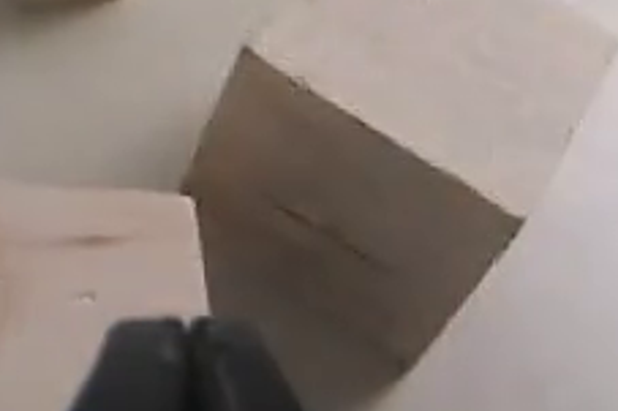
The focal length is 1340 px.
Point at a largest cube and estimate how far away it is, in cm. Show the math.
Pixel: (387, 134)
Edges: (241, 57), (526, 212)
Size in the image = sqrt((526 - 241)**2 + (212 - 57)**2) = 324 px
Actual size ~ 7.8 cm
Depth = focal length * actual size / size in the image = 1340 * 7.8 / 324 = 32.3 cm
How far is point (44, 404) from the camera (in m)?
0.279
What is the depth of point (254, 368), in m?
0.105
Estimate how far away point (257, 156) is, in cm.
34.8
